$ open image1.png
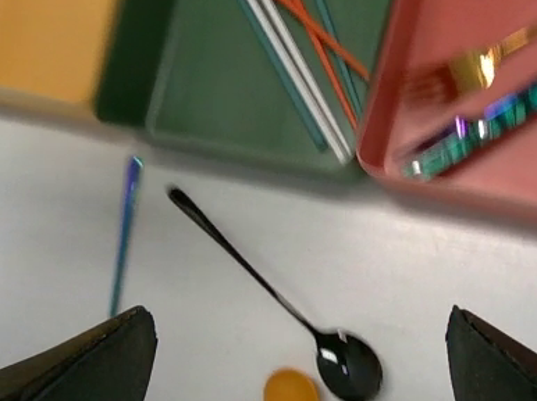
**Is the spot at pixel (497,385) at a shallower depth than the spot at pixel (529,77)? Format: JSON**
{"estimate": true}

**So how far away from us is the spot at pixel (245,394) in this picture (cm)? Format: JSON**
{"estimate_cm": 36.7}

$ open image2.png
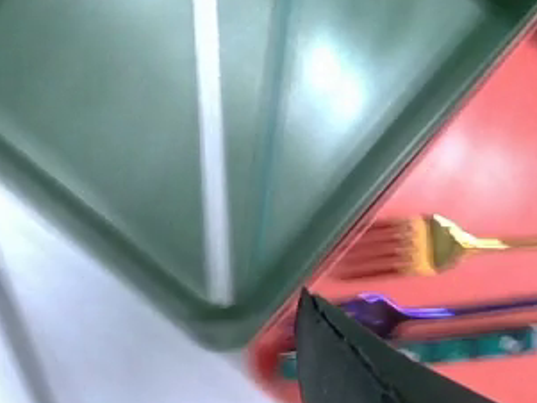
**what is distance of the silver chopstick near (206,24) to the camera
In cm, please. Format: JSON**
{"estimate_cm": 31.3}

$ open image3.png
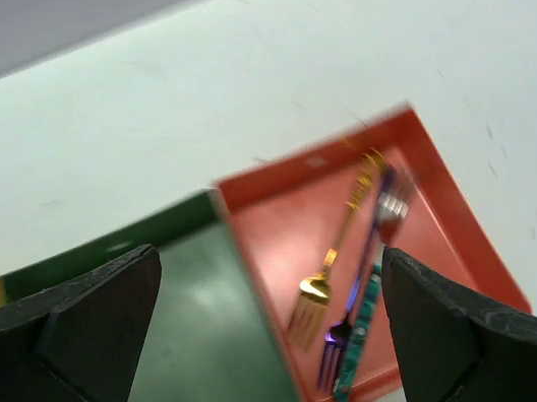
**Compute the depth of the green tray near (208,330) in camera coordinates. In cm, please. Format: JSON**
{"estimate_cm": 34.3}

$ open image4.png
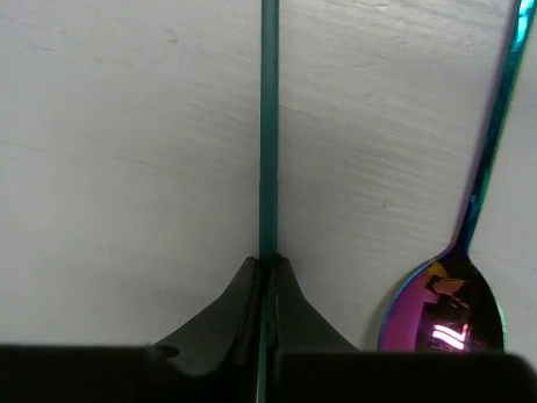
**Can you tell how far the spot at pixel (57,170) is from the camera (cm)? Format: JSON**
{"estimate_cm": 14.8}

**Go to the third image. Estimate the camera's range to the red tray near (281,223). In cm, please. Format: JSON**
{"estimate_cm": 36.9}

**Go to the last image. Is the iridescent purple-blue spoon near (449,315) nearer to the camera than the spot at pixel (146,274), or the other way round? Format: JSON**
{"estimate": "iridescent purple-blue spoon near (449,315)"}

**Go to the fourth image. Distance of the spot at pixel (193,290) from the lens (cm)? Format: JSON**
{"estimate_cm": 15.4}

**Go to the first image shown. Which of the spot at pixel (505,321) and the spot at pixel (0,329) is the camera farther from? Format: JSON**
{"estimate": "spot at pixel (0,329)"}

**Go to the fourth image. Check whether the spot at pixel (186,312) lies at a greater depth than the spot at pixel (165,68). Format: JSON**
{"estimate": true}

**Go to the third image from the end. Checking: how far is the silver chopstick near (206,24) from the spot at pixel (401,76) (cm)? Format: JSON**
{"estimate_cm": 9.1}

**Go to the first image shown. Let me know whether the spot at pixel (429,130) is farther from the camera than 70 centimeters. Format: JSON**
{"estimate": false}

